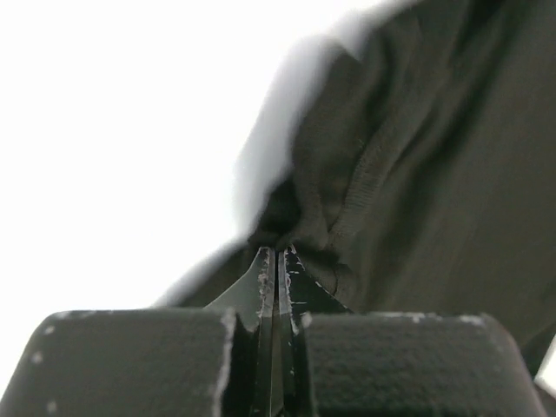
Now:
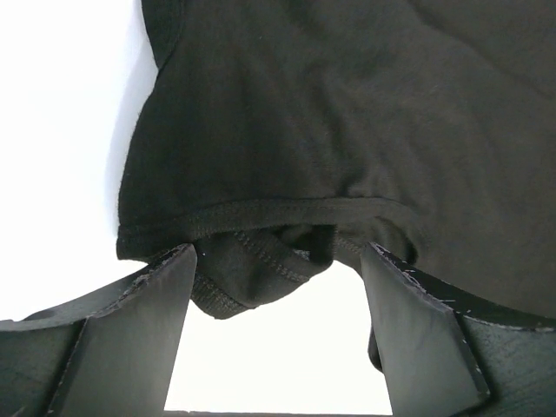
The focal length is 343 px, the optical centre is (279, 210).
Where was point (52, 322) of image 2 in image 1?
on the gripper
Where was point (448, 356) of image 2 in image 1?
on the gripper
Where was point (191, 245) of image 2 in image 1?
on the gripper
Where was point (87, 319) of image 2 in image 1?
on the gripper
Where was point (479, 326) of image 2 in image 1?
on the gripper
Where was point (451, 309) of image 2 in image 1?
on the gripper
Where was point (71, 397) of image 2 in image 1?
on the gripper
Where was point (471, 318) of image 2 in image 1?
on the gripper
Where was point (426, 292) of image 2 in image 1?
on the gripper
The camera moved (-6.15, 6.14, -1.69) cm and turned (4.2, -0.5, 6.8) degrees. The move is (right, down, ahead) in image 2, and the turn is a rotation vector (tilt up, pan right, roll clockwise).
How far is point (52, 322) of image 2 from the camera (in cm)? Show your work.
Match in image 1: it moves with the camera, so can't triangulate
Estimated depth: about 6.6 cm
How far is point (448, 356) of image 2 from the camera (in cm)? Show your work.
Match in image 1: it moves with the camera, so can't triangulate
Estimated depth: about 7.4 cm
